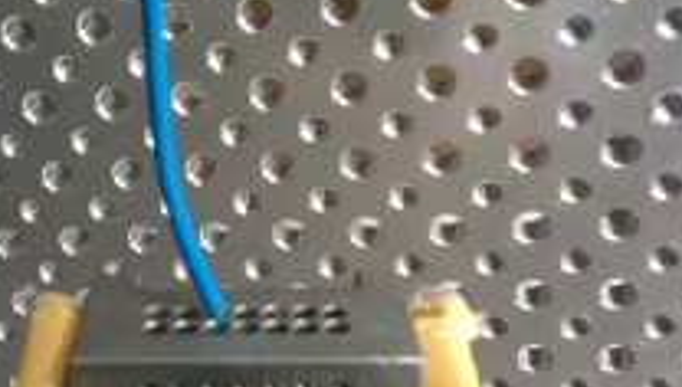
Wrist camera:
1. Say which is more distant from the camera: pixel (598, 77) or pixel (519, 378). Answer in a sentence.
Pixel (519, 378) is deeper.
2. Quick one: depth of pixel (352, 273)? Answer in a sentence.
It's 26.1 centimetres away.
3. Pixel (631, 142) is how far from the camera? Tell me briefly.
About 23.7 centimetres.
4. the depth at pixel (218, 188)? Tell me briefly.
Approximately 25.2 centimetres.
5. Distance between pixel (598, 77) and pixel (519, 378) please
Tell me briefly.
About 8.8 centimetres, straight-line.
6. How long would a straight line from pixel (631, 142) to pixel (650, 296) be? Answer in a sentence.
I get 4.2 centimetres.
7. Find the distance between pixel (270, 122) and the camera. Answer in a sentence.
It's 24.1 centimetres away.
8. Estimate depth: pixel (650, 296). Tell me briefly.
About 25.5 centimetres.
